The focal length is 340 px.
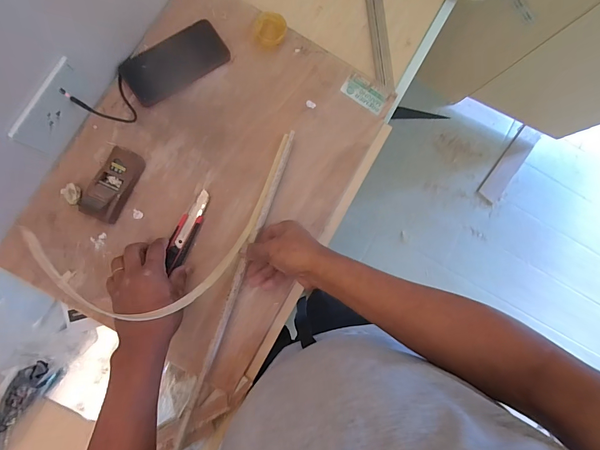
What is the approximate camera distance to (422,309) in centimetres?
34.9

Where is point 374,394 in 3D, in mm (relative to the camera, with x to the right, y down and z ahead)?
(60, 135, 272)

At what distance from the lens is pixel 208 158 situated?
518 mm

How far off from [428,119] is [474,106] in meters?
0.221

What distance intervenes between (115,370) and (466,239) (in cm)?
136.3

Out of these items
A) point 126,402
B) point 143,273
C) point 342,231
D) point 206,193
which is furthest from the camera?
point 342,231

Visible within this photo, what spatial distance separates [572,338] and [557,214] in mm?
506

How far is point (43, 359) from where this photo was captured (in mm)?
450

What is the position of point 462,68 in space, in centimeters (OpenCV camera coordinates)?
(64.6, -62.4, 133.4)

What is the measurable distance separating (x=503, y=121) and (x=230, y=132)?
136.1cm

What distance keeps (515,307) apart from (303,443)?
4.686ft

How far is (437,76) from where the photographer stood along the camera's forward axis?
1396 millimetres

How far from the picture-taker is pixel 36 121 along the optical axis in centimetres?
41.6

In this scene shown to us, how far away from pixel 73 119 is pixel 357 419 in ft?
1.651

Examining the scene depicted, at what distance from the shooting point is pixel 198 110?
52.1cm

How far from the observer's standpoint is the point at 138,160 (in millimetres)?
490

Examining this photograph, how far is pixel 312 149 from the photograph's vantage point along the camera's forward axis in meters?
0.542

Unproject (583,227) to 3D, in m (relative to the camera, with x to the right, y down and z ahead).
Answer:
(1.200, 0.012, 1.435)

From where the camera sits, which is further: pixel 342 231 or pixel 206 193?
pixel 342 231

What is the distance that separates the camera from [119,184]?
1.553ft

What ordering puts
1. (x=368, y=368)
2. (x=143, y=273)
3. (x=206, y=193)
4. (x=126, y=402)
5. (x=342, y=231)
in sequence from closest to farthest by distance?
1. (x=368, y=368)
2. (x=126, y=402)
3. (x=143, y=273)
4. (x=206, y=193)
5. (x=342, y=231)

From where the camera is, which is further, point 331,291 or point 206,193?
point 206,193

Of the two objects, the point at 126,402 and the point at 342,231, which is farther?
the point at 342,231
